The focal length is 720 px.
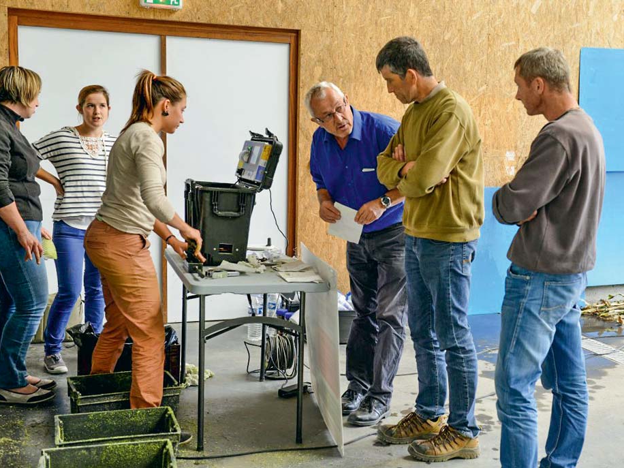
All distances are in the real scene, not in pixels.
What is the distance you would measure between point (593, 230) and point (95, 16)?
3659mm

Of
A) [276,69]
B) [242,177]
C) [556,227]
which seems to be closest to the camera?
[556,227]

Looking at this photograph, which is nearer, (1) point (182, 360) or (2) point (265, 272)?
(2) point (265, 272)

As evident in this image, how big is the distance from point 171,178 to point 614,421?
3.22 meters

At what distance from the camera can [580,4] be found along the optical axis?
582 cm

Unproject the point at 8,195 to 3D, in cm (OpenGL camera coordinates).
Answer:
(-133, 17, -315)

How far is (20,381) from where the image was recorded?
3.46m

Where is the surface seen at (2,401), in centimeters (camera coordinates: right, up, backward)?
(-149, -81, -346)

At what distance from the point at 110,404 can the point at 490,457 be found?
161 centimetres

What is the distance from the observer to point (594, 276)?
602 cm

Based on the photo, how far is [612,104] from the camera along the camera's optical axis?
5.95 meters

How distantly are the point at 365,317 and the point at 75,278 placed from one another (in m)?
1.65

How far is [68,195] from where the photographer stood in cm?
393

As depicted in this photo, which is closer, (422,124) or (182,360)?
(422,124)

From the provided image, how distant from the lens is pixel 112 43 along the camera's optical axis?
4852 millimetres

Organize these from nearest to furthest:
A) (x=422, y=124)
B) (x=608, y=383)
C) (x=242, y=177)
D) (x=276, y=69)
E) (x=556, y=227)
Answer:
(x=556, y=227)
(x=422, y=124)
(x=242, y=177)
(x=608, y=383)
(x=276, y=69)

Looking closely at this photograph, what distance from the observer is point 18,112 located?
3286mm

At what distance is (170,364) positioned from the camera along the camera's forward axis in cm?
348

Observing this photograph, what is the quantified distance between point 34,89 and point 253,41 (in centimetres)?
217

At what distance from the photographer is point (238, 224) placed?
10.4ft

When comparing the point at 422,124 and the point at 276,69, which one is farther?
the point at 276,69

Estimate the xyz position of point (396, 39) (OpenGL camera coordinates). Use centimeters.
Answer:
(33, 76, -282)

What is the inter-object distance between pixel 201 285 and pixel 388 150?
0.95 metres
